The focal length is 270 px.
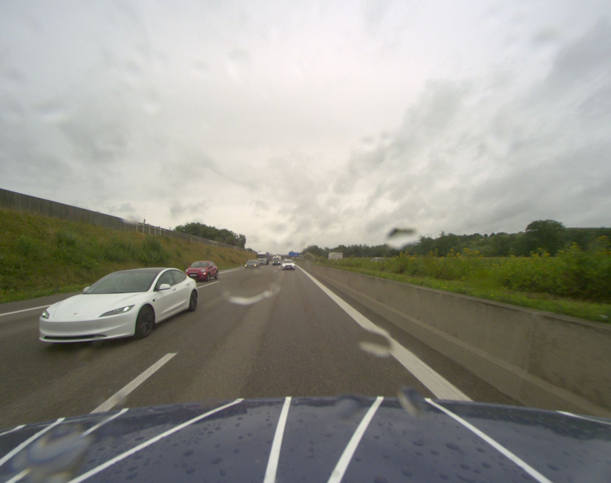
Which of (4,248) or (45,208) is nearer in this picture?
(4,248)

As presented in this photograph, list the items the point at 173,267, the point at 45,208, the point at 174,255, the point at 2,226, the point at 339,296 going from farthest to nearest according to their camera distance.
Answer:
the point at 174,255 > the point at 173,267 > the point at 45,208 > the point at 2,226 > the point at 339,296

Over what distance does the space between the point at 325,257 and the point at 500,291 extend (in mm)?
31659

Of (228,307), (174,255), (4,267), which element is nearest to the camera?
(228,307)

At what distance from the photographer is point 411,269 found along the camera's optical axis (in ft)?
32.6

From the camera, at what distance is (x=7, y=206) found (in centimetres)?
2288

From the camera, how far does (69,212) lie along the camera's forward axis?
29.8 metres

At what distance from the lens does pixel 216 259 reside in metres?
64.4

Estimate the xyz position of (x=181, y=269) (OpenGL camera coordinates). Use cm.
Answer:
(-1801, -408, -3768)

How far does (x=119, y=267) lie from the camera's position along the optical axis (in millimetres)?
25456

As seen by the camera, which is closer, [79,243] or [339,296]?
[339,296]

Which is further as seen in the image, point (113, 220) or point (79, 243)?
point (113, 220)

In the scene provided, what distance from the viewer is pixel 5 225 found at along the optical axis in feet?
64.6

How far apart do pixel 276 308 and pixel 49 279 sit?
18.2m

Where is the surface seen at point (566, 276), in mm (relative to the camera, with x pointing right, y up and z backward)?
(4098, -563, -4553)

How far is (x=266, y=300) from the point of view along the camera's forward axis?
35.5 feet

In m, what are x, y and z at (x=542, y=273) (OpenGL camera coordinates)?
(4.08, -0.58, -4.99)

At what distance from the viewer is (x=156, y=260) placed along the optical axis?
32439mm

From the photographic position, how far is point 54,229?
24216 mm

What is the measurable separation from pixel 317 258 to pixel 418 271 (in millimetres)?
33501

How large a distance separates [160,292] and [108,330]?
1.91 meters

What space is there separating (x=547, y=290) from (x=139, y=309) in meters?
7.39

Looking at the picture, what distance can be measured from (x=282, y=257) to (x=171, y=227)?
31919 mm
